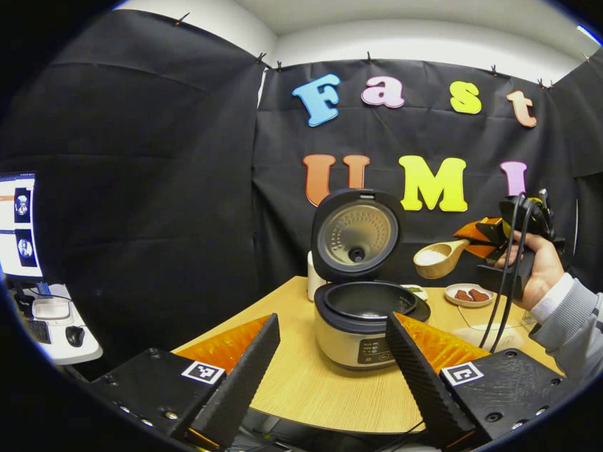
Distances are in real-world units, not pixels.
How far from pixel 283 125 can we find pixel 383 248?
34.61 inches

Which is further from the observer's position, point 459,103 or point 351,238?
point 459,103

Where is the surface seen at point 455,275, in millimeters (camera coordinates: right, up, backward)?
(688, -268, -846)

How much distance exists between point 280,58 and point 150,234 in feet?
4.235

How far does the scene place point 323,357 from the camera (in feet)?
1.296

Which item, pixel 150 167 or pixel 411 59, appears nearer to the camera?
pixel 150 167

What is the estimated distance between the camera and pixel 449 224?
0.848 m

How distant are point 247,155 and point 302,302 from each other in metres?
0.781

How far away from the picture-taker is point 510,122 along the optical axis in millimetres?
653

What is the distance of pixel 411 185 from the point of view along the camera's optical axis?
0.893m

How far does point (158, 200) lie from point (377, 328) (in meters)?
0.819

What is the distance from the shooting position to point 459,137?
2.580 feet

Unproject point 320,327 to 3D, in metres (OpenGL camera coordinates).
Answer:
(0.028, -0.210, -0.380)

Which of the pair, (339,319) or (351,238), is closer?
(339,319)

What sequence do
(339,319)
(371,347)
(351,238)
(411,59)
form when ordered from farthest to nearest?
(411,59) → (351,238) → (339,319) → (371,347)

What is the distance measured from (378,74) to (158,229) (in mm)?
1289

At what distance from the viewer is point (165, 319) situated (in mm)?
730

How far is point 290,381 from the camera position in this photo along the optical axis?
1.035 feet

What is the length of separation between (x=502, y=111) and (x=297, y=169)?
3.676 ft

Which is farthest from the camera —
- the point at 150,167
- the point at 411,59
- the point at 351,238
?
the point at 411,59

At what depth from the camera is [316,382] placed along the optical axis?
31.4cm

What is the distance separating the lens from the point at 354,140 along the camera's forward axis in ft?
3.142

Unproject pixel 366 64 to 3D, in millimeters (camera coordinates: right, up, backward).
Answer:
(295, 988, -897)
